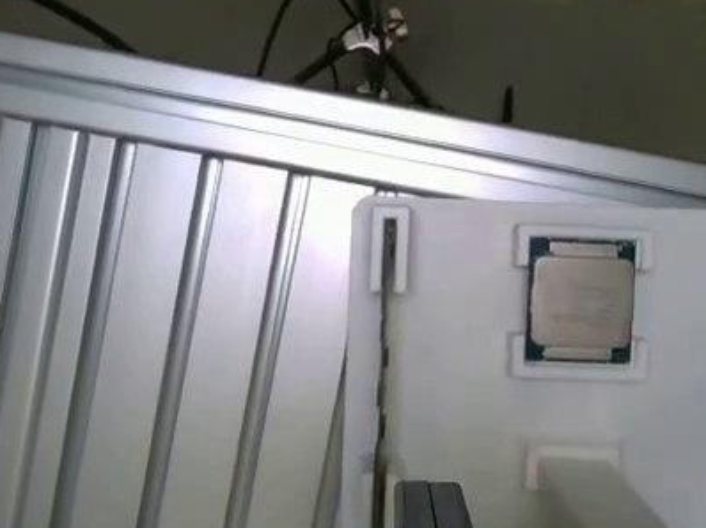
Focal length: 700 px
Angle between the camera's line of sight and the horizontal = 87 degrees
